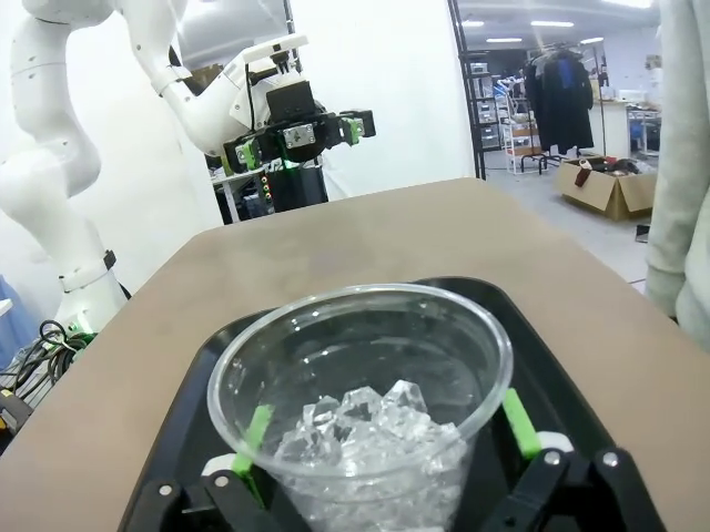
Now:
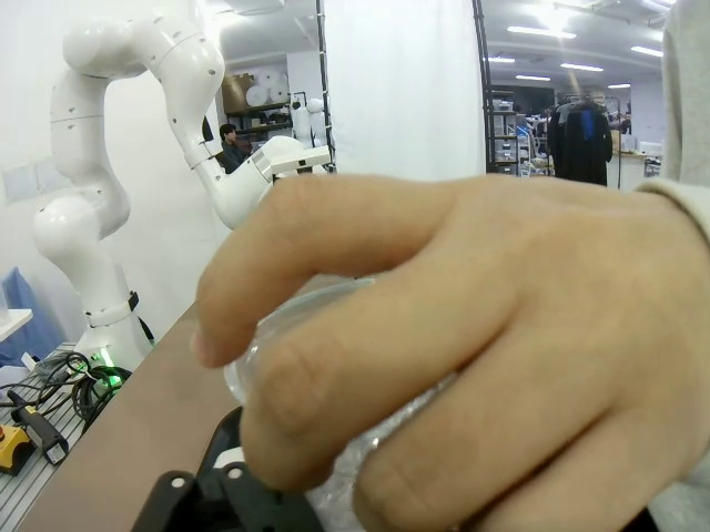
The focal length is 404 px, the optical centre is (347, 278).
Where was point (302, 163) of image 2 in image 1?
[276, 48]
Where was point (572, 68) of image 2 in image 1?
[542, 25]
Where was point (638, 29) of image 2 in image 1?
out of view
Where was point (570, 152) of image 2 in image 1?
[550, 103]
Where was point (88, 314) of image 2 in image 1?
[61, 277]
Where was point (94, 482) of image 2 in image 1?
[53, 439]
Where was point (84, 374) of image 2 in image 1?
[61, 345]
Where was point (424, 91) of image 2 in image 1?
[397, 48]
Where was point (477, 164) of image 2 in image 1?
[459, 117]
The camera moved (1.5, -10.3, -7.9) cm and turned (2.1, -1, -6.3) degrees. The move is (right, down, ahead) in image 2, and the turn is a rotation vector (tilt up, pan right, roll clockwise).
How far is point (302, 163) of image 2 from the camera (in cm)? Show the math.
Match in image 1: (276, 48)
Lens distortion: too large to triangulate
Depth by eye ≈ 49.1 cm
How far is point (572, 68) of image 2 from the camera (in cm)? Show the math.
Match in image 1: (542, 25)
Lens distortion: too large to triangulate
Depth by eye ≈ 424.0 cm
